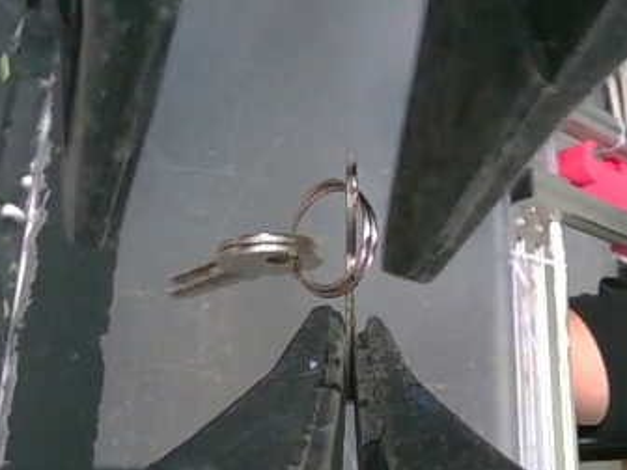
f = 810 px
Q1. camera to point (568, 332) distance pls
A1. ~77.5 cm

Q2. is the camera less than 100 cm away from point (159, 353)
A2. yes

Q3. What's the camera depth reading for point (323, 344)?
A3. ~11.4 cm

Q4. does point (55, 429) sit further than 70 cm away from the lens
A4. no

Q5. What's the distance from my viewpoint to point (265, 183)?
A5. ~58.1 cm

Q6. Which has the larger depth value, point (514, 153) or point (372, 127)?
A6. point (372, 127)

